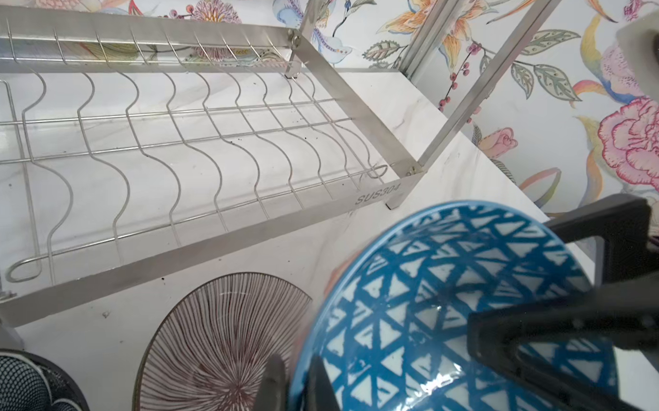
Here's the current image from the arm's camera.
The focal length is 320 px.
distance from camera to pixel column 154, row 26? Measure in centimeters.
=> Around 35.0 cm.
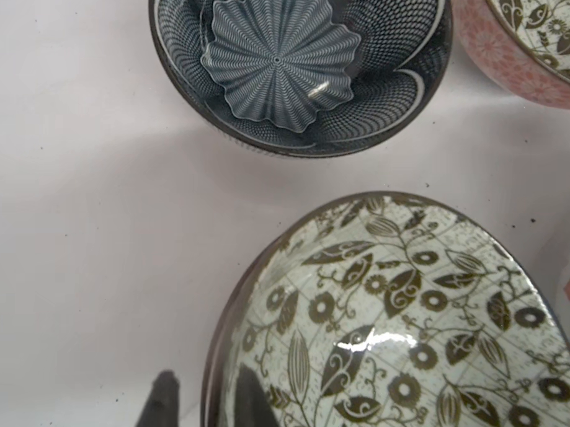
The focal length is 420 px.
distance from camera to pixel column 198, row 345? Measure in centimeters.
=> Around 18.3 cm.
